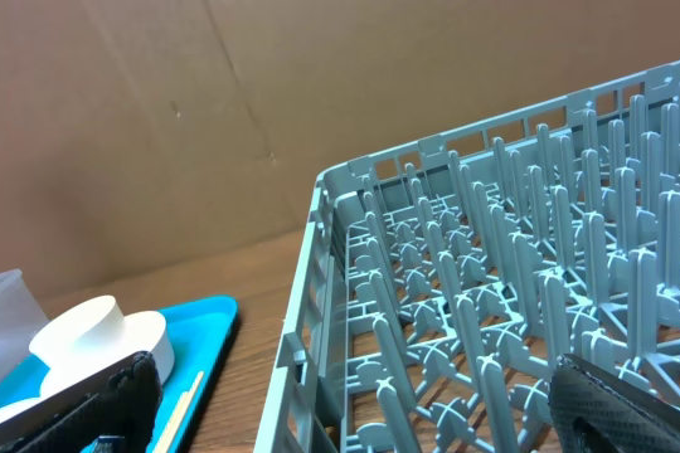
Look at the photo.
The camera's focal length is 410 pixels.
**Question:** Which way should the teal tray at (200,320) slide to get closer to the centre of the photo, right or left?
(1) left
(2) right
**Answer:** (2)

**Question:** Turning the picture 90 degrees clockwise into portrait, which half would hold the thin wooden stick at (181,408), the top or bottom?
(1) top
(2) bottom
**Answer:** (1)

